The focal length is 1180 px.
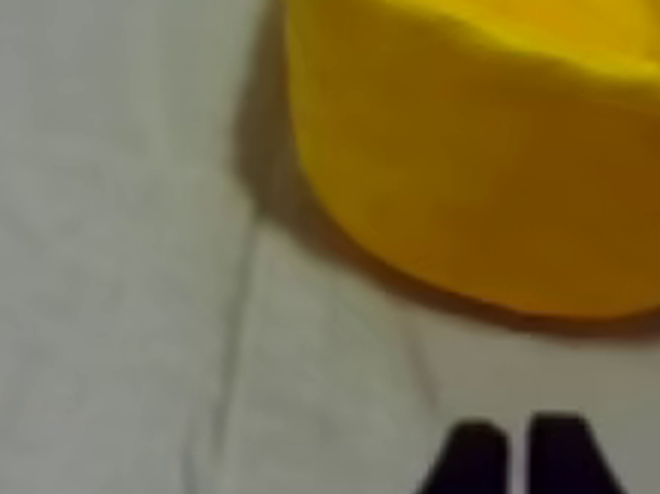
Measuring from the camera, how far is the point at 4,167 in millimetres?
333

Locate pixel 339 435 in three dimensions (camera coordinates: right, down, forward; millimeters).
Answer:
(2, 48, 300)

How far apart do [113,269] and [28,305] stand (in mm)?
26

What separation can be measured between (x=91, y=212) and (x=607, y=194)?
0.144 meters

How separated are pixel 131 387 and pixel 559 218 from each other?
4.61 inches

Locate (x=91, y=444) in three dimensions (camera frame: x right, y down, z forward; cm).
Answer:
(-6.0, 4.9, 28.4)

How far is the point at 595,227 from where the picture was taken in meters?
0.290

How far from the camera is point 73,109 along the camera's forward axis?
0.352m

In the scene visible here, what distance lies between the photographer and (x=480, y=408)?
0.313m

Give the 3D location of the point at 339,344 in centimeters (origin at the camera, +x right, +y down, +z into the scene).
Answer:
(0.2, 2.6, 31.7)

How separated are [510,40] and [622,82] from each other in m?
0.026

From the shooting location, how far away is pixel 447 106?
266 mm

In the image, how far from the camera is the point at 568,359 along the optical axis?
32.9 cm

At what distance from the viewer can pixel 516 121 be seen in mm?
262

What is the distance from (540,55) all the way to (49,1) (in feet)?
0.653

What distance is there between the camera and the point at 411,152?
0.932 feet

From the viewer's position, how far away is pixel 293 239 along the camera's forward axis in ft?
1.108
